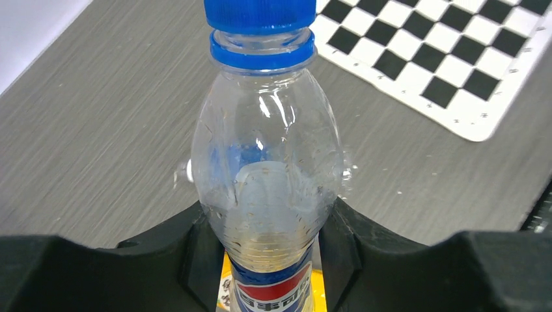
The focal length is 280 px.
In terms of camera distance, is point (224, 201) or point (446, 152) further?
point (446, 152)

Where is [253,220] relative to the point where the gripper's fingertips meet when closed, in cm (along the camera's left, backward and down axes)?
(0.4, 5.9, 0.2)

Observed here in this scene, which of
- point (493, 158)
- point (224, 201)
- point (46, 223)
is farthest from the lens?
point (46, 223)

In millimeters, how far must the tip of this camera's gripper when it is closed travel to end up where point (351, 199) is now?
228

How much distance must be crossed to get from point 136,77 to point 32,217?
0.250 metres

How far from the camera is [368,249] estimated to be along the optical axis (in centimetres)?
6.3

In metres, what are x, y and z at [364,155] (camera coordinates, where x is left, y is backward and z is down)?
(-0.114, -0.363, -0.002)

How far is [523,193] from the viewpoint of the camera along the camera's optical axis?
0.332 metres

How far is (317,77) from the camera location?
39.5 centimetres

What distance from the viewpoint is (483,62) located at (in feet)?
1.221

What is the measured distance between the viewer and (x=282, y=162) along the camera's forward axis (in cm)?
8.5

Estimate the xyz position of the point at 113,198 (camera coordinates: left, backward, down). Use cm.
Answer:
(22.6, -38.9, 5.8)

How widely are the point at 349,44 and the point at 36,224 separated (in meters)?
0.512

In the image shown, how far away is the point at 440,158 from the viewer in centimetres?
35.2

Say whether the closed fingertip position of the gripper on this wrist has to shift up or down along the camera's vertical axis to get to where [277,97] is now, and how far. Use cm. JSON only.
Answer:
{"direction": "up", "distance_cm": 3.5}

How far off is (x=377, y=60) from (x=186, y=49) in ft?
0.929

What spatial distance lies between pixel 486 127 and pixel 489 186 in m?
0.075

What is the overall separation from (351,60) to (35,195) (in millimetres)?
494

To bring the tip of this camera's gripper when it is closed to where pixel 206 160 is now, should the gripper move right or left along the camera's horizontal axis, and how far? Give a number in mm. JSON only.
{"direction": "left", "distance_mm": 19}

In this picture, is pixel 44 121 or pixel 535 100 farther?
pixel 44 121

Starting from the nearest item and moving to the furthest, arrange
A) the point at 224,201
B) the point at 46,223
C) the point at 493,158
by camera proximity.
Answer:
the point at 224,201 < the point at 493,158 < the point at 46,223

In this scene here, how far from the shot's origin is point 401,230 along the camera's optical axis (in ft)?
1.108

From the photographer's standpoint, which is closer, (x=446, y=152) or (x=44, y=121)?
(x=446, y=152)

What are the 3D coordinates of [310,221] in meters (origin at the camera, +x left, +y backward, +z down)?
(-0.012, -0.099, 0.023)

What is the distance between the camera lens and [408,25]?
15.60 inches

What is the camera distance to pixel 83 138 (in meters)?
0.416

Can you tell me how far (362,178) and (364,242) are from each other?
298 millimetres
